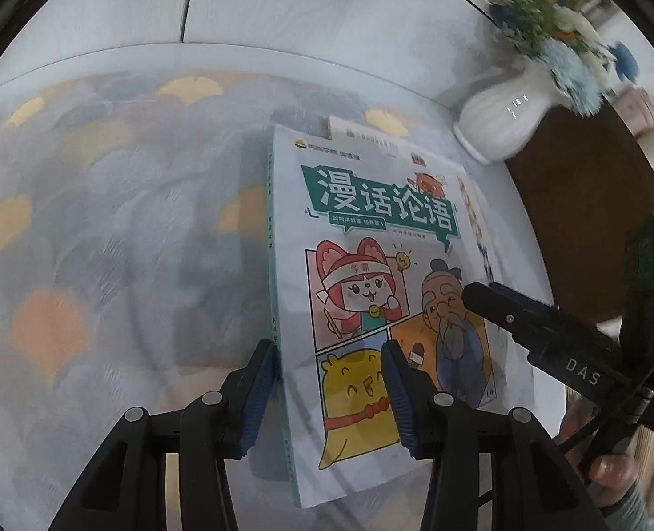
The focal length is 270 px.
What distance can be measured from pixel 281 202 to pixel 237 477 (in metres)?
0.151

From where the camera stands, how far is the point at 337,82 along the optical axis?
25.2cm

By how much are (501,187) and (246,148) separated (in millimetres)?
338

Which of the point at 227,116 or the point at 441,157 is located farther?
the point at 441,157

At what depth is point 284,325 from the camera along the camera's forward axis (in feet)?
0.422

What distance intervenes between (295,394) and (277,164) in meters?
0.135

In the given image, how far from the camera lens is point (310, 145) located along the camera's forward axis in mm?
185

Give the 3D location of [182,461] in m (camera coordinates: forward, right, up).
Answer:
(0.047, -0.036, -0.048)

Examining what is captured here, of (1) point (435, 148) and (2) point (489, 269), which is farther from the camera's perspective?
(1) point (435, 148)

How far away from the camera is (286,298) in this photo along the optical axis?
13.4 centimetres

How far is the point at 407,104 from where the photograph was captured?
292mm

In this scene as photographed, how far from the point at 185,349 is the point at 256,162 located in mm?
121

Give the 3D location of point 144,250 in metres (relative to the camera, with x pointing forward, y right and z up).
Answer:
(0.119, -0.095, 0.009)

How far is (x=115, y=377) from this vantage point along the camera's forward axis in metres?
0.092

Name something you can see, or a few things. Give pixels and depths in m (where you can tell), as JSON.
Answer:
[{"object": "comic book", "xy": [375, 264], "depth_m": 0.165}, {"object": "white cabinet", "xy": [286, 15]}, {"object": "patterned tablecloth", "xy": [108, 246], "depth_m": 0.111}]

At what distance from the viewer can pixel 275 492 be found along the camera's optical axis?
0.325ft

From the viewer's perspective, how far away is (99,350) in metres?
0.092

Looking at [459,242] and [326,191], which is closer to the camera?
[326,191]
